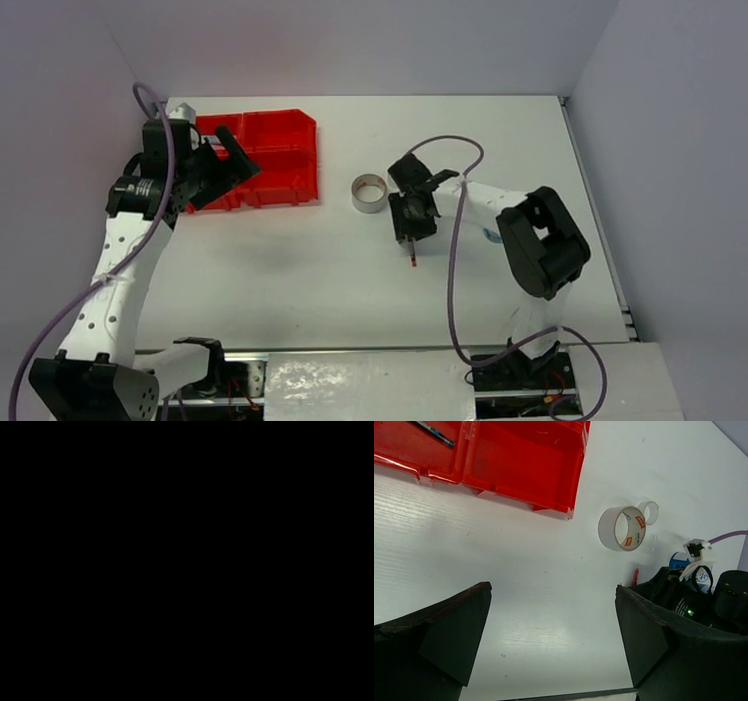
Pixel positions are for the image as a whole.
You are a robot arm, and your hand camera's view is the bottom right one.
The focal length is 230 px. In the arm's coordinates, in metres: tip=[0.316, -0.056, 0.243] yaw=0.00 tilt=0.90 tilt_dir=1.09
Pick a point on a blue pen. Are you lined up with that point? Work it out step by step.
Blue pen: at (433, 431)
Spot straight below the gripper: (481, 557)
Error right in the picture: about -0.057 m
Error up in the picture: about 0.166 m
Picture right, in the arm's axes = (cos(yaw), sin(yaw)) = (cos(0.00), sin(0.00)) = (1.000, 0.000)
Picture up, in the arm's axes = (-sin(yaw), cos(yaw)) = (0.000, 1.000)
Move = error right * picture right + error up * picture up = -0.057 * (1.000, 0.000) + 0.166 * (0.000, 1.000) = (-0.057, 0.166) m
Goal = tip + move = (0.316, -0.056) + (-0.057, 0.166) = (0.259, 0.110) m
Length of the move = sqrt((-0.057)^2 + 0.166^2) = 0.176 m
Lined up (within 0.02 m)? 0.176 >= 0.02, so no
